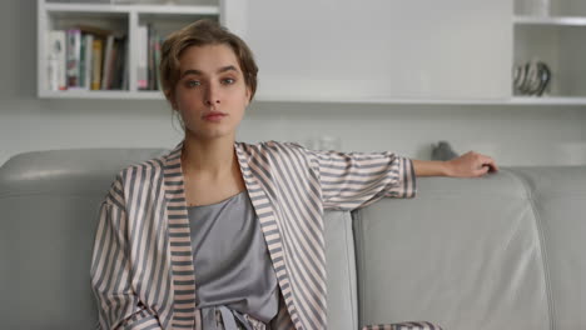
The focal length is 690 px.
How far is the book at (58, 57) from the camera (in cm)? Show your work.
Opposite edges: (56, 30), (57, 90)
Physical size ≈ 25.1 cm
Apparent size = √((57 - 56)² + (90 - 30)²) = 60 px
Depth = focal length · physical size / apparent size = 690 · 25.1 / 60 = 288.6 cm
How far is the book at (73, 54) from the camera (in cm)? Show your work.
Opposite edges: (74, 29), (73, 87)
Physical size ≈ 24.5 cm
Apparent size = √((74 - 73)² + (87 - 29)²) = 58 px
Depth = focal length · physical size / apparent size = 690 · 24.5 / 58 = 291.5 cm
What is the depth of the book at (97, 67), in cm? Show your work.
Opposite edges: (98, 38), (95, 90)
Physical size ≈ 21.8 cm
Apparent size = √((98 - 95)² + (90 - 38)²) = 52 px
Depth = focal length · physical size / apparent size = 690 · 21.8 / 52 = 289.3 cm
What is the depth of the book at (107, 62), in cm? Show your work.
Opposite edges: (110, 35), (105, 89)
Physical size ≈ 23.4 cm
Apparent size = √((110 - 105)² + (89 - 35)²) = 54 px
Depth = focal length · physical size / apparent size = 690 · 23.4 / 54 = 299.0 cm
